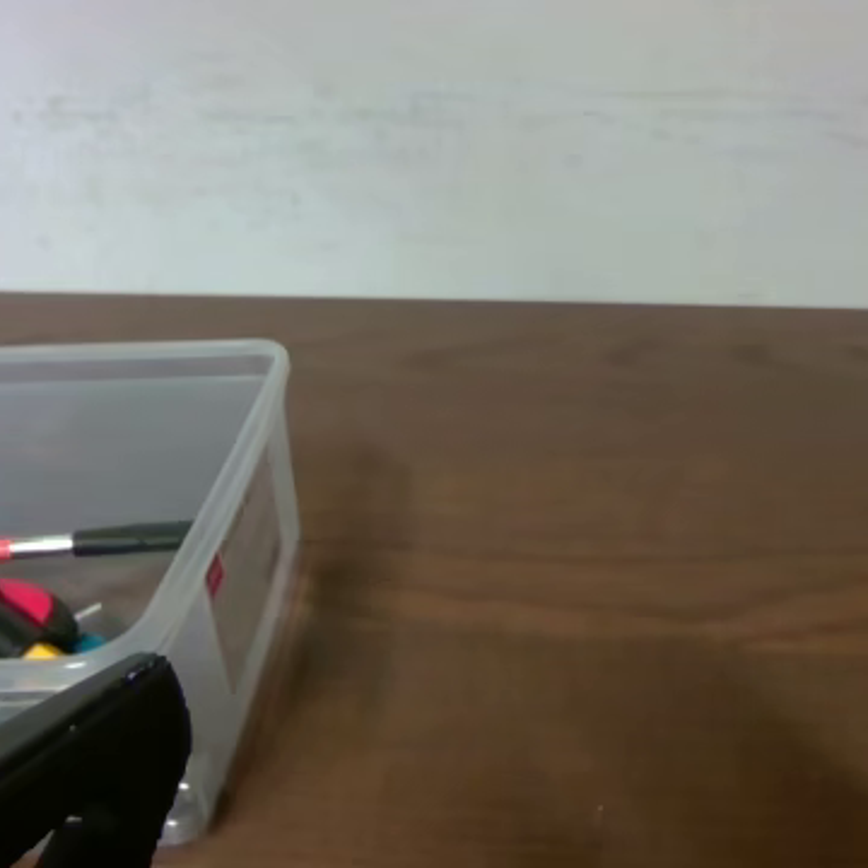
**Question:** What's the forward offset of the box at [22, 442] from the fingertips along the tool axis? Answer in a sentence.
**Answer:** Projected onto the approach axis, the distance from the fingertips to the box comes to 0.240 metres.

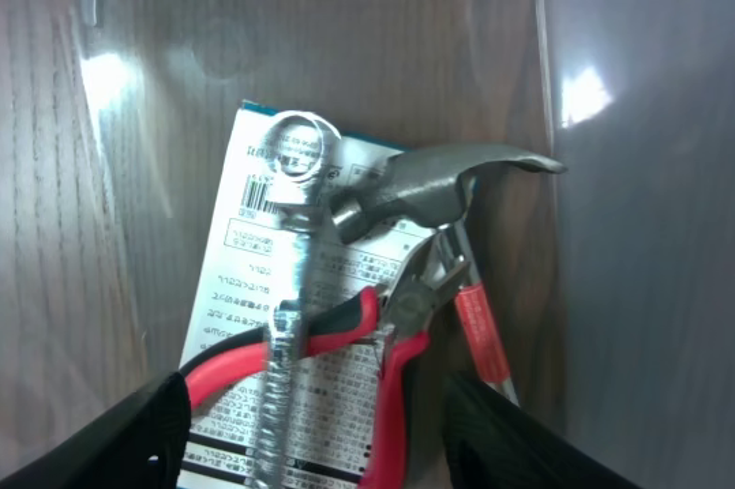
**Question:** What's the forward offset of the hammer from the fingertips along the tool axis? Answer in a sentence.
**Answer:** Projected onto the approach axis, the distance from the fingertips to the hammer comes to 0.051 metres.

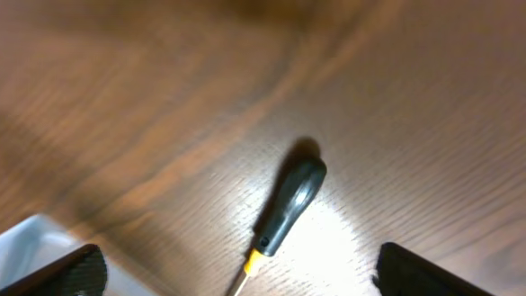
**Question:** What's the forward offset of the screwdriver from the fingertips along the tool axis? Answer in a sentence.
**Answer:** Projected onto the approach axis, the distance from the fingertips to the screwdriver comes to 0.082 metres.

